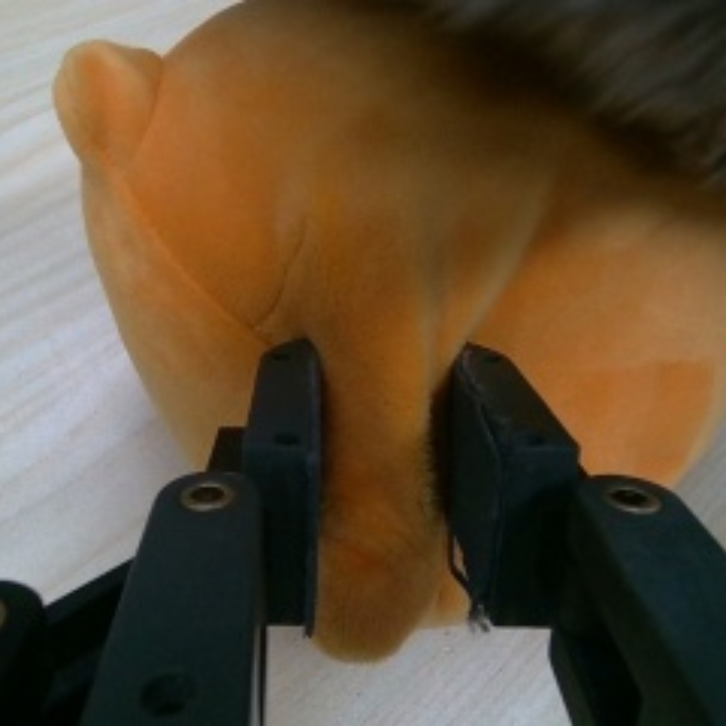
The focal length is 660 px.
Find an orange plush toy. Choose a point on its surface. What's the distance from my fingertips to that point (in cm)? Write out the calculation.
Where the fingertips would meet: pixel (379, 406), depth ≈ 11.4 cm
Orange plush toy: pixel (358, 198), depth ≈ 9.6 cm
Forward = object depth - fingertip depth = 9.6 - 11.4 = -1.8 cm
Right of the fingertips ≈ -0.5 cm
Down from the fingertips ≈ -3.1 cm
Straight-line distance = √(forward² + right² + down²) = √((-1.8)² + (-0.5)² + (-3.1)²) = 3.6 cm
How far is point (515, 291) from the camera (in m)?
0.10
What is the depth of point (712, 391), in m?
0.11
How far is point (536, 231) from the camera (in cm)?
10.0
